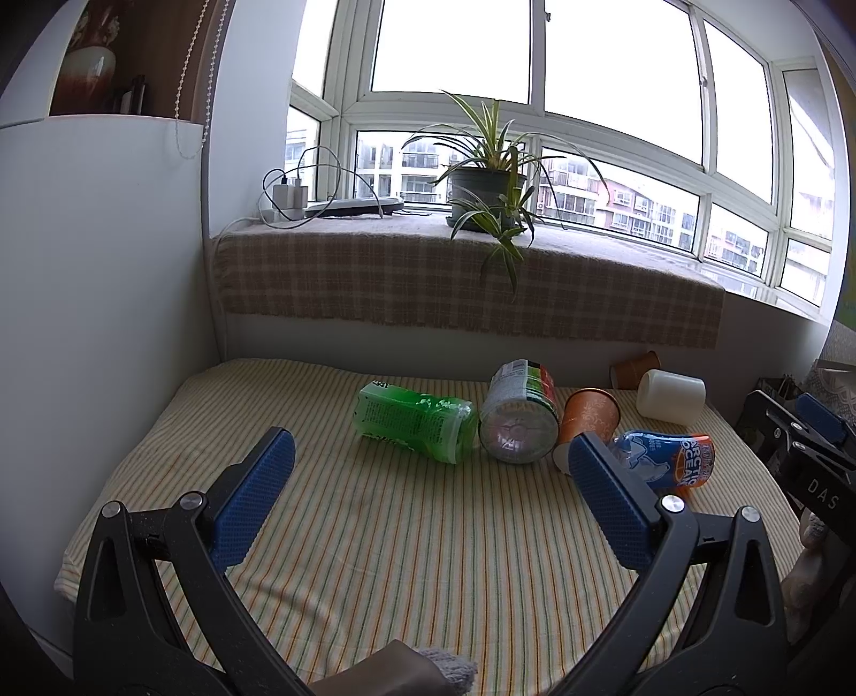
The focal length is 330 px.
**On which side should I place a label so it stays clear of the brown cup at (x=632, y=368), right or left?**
left

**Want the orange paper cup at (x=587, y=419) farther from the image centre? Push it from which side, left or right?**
left

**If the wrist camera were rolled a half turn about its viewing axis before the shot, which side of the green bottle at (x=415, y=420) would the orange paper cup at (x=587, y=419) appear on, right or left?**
left

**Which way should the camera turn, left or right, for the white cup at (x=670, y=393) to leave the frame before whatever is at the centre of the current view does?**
left

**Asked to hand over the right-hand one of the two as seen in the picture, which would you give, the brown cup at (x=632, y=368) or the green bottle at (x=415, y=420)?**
the brown cup

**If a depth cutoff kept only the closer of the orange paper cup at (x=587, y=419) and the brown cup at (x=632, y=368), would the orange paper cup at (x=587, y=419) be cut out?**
no

